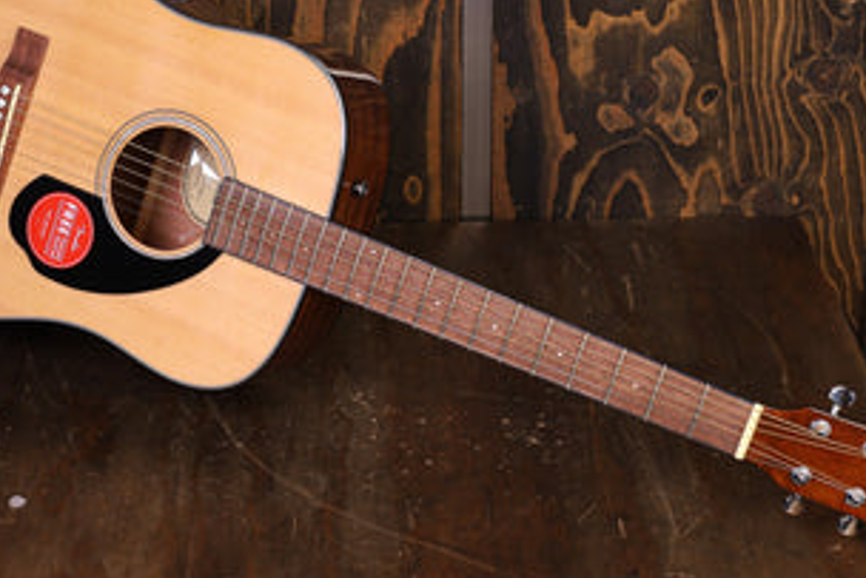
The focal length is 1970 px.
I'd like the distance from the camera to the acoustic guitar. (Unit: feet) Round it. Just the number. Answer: 5
